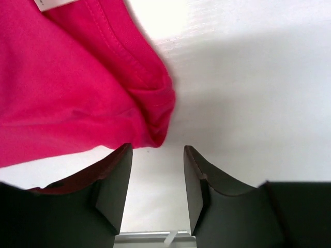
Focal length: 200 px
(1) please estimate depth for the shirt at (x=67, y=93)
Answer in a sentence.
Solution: Along the camera's viewing axis, the shirt at (x=67, y=93) is 17.1 centimetres out.
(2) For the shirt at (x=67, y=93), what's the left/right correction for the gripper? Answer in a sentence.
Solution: The left/right gap between the gripper fingers and the shirt at (x=67, y=93) measures 7.7 centimetres left.
